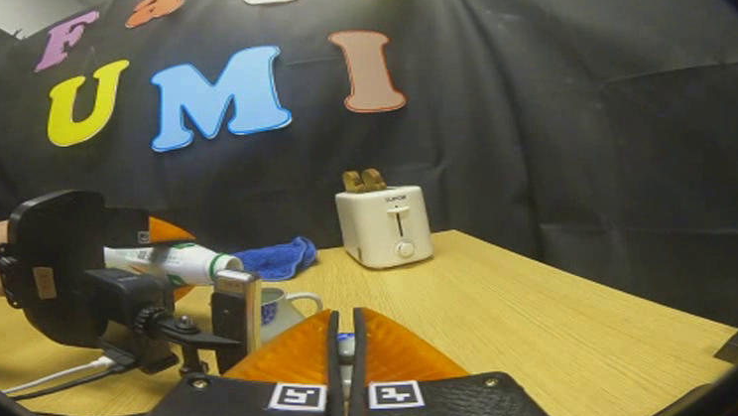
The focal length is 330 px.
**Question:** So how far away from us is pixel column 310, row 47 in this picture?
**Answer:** 70.6 cm

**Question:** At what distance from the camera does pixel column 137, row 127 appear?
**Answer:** 64.7 cm

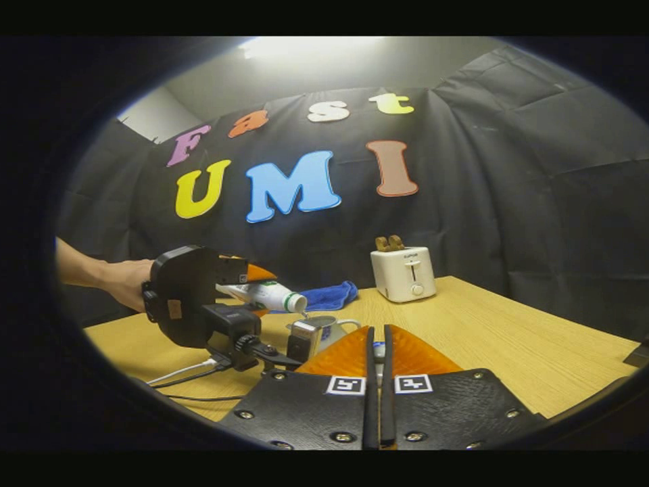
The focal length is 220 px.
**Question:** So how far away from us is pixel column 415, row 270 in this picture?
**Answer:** 47.6 cm

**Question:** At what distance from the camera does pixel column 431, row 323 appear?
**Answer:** 33.3 cm

